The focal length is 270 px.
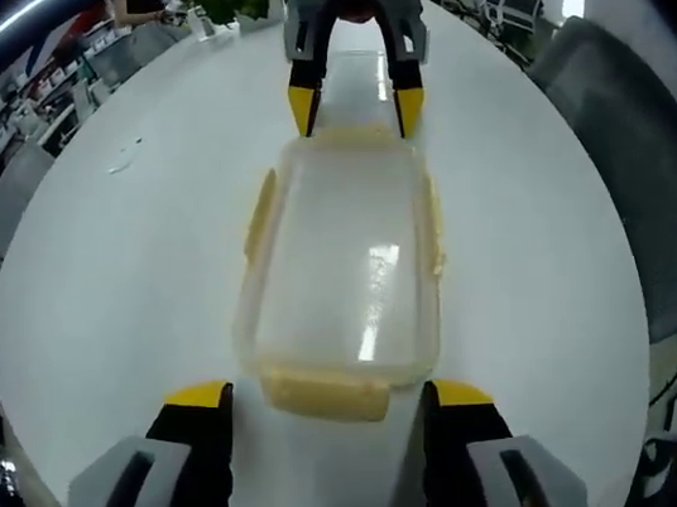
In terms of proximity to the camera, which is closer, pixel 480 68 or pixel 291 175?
pixel 291 175

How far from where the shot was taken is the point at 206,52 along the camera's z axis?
49.1 centimetres

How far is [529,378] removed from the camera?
11.1 cm

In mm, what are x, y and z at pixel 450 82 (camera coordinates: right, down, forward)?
(135, -209, 257)

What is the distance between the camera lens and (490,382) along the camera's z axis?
0.115m

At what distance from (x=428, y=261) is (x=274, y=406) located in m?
0.119

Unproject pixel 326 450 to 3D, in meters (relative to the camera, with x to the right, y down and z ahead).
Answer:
(-0.006, 0.100, 0.109)

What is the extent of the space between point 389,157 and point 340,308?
123 mm

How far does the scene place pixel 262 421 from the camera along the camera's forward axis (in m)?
0.119

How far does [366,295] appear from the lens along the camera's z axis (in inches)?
5.77

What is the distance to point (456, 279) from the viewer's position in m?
0.146

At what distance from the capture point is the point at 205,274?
166mm

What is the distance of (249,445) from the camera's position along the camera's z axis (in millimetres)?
113

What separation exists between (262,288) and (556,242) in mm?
207

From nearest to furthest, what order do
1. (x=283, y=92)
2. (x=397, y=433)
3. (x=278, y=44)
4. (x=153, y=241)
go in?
(x=397, y=433), (x=153, y=241), (x=283, y=92), (x=278, y=44)

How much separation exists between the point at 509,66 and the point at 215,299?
0.521m

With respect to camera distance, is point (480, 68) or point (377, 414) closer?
point (377, 414)
